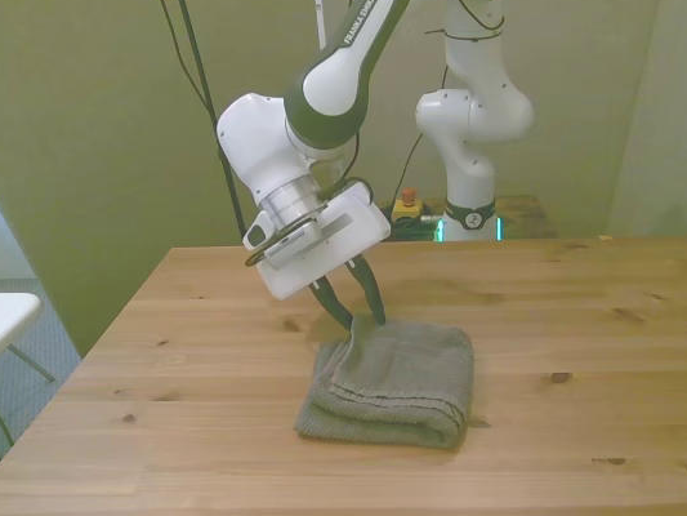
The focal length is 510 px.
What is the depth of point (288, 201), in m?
0.650
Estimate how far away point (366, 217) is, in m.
0.649
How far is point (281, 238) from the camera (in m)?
0.691
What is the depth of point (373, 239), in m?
0.656
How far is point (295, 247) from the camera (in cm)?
69.5
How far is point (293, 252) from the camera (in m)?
0.699
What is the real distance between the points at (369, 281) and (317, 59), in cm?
28.1
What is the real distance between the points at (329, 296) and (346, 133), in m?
0.229
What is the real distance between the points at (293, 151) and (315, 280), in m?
0.176
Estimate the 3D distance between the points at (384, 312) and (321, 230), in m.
0.142
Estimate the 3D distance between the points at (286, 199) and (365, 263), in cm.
13.4
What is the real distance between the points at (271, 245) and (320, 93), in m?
0.218
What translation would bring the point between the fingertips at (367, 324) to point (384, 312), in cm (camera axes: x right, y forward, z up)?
2.4, -1.3, 1.7
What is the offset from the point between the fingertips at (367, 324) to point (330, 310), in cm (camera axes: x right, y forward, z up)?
-5.3, -0.2, 2.0
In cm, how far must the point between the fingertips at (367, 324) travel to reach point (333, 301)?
5.9
